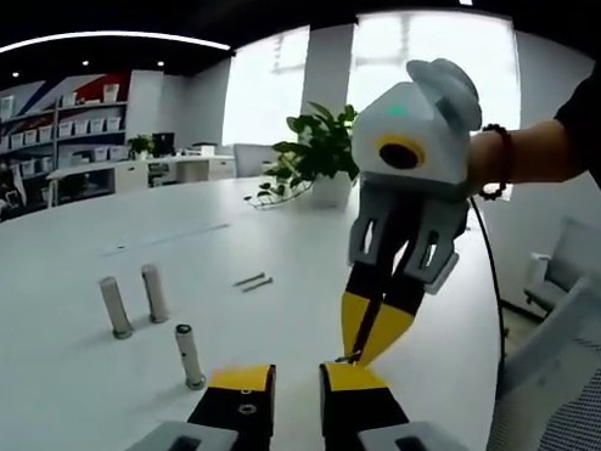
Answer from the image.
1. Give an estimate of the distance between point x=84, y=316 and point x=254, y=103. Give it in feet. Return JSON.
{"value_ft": 13.3}
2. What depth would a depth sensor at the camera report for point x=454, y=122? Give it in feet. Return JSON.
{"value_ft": 0.4}
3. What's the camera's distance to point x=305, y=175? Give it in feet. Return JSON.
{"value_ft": 2.7}
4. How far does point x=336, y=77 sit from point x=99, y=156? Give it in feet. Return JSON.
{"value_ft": 14.1}
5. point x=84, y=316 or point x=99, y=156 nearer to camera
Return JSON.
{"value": "point x=84, y=316"}
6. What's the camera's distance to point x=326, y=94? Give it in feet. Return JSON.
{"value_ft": 8.9}
